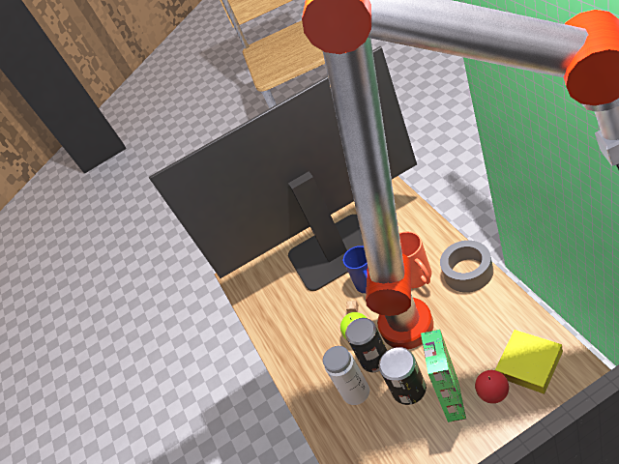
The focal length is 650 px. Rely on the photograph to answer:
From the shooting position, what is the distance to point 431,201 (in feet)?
9.020

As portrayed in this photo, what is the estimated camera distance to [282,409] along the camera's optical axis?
232.7 cm

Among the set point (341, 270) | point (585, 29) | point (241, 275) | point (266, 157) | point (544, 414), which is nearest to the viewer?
point (585, 29)

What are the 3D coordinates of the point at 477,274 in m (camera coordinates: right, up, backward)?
(0.369, -0.093, -1.437)

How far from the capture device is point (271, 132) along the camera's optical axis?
1.397m

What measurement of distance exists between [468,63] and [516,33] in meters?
0.908

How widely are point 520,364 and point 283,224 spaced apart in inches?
24.34

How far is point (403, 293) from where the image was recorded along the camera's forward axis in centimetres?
128.9

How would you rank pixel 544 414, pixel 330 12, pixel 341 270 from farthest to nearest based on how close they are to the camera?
pixel 341 270 → pixel 544 414 → pixel 330 12

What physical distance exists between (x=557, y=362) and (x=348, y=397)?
0.422 meters

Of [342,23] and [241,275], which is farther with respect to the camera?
[241,275]

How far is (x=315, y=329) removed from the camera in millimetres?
1548

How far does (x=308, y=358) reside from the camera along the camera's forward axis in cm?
150.0

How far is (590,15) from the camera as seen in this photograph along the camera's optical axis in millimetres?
922

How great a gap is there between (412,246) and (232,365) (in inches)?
48.58

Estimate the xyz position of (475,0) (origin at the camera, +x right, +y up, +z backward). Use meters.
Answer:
(0.393, 0.549, -1.549)

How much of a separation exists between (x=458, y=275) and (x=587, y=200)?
425 millimetres

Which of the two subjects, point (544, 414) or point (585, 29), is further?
point (544, 414)

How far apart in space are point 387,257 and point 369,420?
0.357 m

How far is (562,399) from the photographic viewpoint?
4.073 ft

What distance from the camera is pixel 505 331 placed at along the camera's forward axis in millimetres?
1377

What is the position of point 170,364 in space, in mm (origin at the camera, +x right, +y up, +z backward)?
(-560, -537, -2639)
